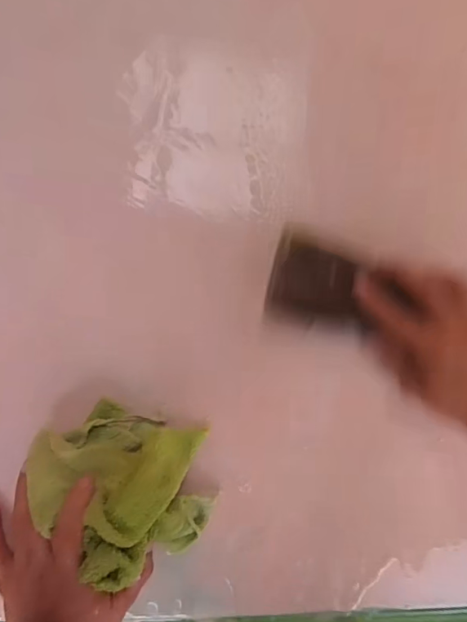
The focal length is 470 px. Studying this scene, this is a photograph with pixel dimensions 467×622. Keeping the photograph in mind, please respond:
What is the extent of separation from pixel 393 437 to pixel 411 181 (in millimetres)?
234

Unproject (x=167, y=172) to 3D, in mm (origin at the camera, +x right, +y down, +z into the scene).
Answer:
(-56, -117, 412)

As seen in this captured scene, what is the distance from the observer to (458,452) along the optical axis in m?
0.425

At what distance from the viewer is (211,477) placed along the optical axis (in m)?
0.393

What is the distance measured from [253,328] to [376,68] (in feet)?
0.857

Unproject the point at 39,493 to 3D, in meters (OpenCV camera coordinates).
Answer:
(-0.142, 0.134, 0.335)

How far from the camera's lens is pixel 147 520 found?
0.319m

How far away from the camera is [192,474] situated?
388 millimetres

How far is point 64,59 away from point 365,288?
305 mm

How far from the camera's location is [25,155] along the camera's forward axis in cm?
39.6

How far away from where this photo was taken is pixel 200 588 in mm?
390

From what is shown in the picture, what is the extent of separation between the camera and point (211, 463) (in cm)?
39.4

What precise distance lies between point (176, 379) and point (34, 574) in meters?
0.184

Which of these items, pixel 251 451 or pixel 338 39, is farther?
pixel 338 39

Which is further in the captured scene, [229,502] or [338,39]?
[338,39]

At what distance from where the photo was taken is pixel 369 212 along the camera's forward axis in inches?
16.98

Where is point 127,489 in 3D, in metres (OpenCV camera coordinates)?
(-0.075, 0.127, 0.325)

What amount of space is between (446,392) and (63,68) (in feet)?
1.326

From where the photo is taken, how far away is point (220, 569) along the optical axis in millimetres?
395

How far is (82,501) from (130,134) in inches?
11.60

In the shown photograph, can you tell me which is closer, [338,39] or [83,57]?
[83,57]
